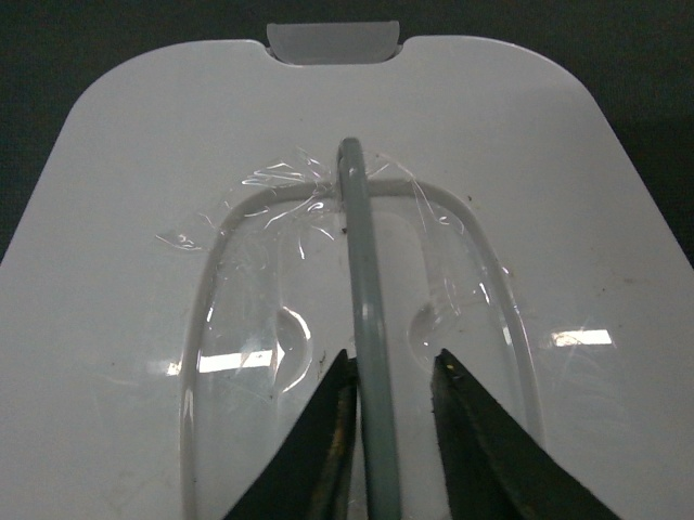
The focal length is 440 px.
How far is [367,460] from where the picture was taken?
8.3cm

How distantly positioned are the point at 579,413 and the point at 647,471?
0.77 inches

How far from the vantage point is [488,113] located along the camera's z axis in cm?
17.5

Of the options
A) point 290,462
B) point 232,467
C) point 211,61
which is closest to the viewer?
point 290,462

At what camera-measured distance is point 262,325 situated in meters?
0.124

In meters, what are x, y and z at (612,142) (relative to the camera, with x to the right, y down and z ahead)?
(0.098, -0.050, 0.168)

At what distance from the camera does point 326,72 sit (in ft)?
0.596

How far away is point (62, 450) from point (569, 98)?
212 mm

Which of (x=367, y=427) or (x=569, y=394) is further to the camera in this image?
(x=569, y=394)

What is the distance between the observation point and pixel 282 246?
0.137 metres

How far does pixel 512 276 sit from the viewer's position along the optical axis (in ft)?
0.438

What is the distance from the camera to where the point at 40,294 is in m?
0.130

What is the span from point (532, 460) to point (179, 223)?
12.3 centimetres

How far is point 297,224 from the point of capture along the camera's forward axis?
0.465 ft

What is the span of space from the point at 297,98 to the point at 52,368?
12.6 cm

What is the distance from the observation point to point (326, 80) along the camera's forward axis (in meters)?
0.179

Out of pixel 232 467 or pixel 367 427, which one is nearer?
pixel 367 427

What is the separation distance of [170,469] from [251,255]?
6.2 centimetres

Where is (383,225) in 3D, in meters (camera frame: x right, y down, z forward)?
(0.008, -0.014, 0.142)

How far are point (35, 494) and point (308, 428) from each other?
82 millimetres

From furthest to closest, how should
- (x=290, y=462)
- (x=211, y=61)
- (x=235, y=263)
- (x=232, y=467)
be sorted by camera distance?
(x=211, y=61) > (x=235, y=263) > (x=232, y=467) > (x=290, y=462)

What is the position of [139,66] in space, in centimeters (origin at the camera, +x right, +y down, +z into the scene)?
(-9.4, -8.8, 18.7)

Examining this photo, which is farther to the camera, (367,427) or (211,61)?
(211,61)
